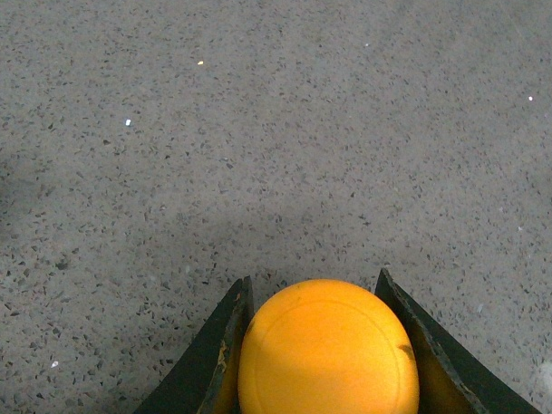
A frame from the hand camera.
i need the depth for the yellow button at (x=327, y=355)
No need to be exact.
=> 7 cm.
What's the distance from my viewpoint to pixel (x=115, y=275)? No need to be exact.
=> 15 cm.
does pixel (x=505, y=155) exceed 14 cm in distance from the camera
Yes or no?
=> Yes.
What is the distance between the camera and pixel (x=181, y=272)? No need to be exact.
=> 16 cm.
